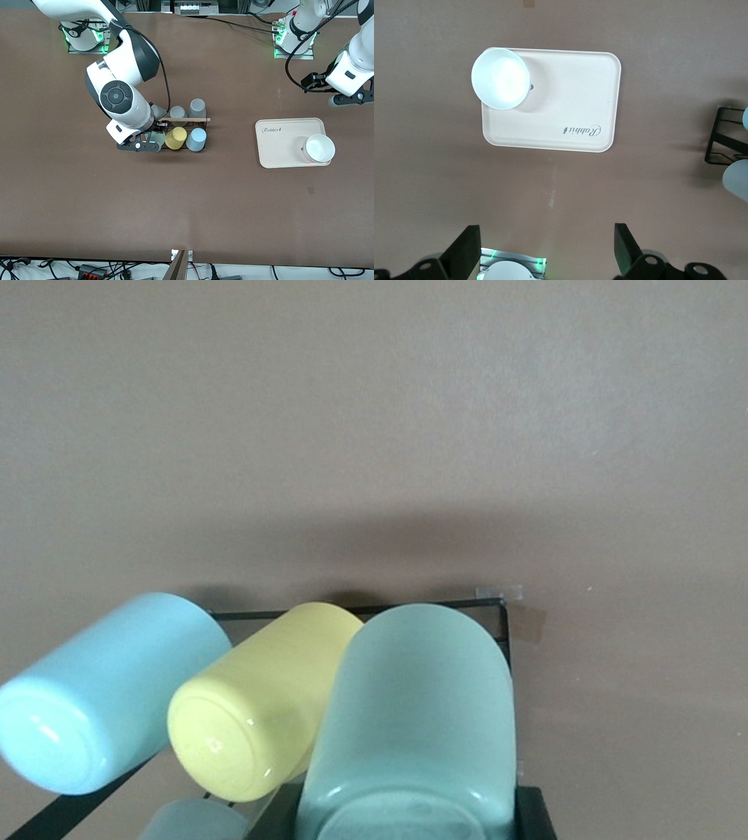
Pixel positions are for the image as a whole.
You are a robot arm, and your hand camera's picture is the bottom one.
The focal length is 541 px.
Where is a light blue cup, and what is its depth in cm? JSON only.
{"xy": [97, 693], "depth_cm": 21.9}
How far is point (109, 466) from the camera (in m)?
0.339
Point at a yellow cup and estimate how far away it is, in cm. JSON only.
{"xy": [257, 715], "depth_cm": 21.2}
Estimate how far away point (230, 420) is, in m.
0.327
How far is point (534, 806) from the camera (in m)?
0.140
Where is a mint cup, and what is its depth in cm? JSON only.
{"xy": [409, 741], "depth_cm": 13.6}
